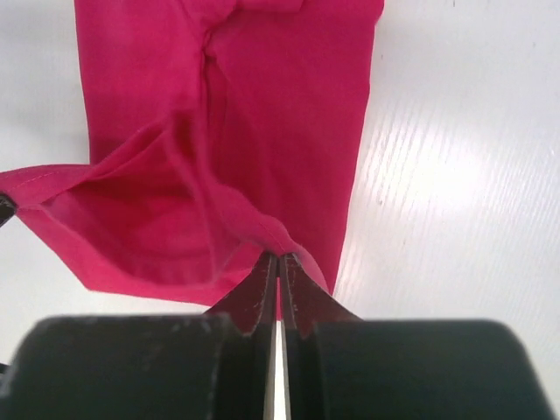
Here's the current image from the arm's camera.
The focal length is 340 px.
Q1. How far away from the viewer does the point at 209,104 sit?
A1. 24.9 centimeters

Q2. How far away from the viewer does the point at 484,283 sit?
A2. 26.8 centimeters

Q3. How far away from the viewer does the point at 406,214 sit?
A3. 26.3 centimeters

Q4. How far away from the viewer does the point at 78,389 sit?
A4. 2.9 centimeters

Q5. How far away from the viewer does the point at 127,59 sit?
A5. 25.0 centimeters

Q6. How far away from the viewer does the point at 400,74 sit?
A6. 24.0 centimeters

